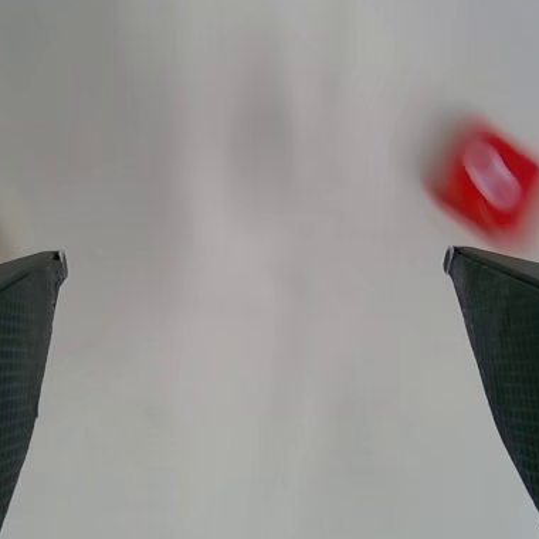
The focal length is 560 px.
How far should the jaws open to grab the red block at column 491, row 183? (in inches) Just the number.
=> 1.3
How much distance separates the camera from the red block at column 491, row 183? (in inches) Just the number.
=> 7.4
